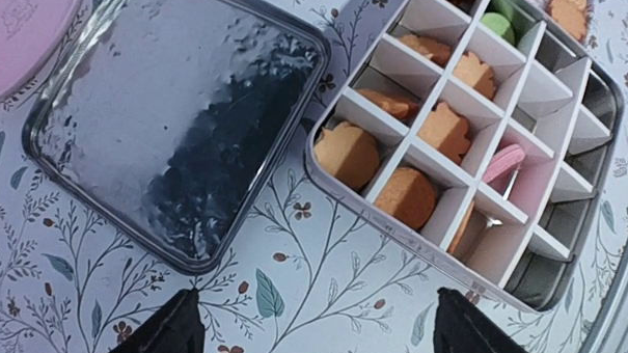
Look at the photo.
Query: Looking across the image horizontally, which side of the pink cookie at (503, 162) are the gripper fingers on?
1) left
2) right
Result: 1)
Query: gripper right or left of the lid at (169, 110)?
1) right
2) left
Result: 1)
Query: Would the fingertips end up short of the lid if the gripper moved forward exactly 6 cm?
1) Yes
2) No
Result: 1)
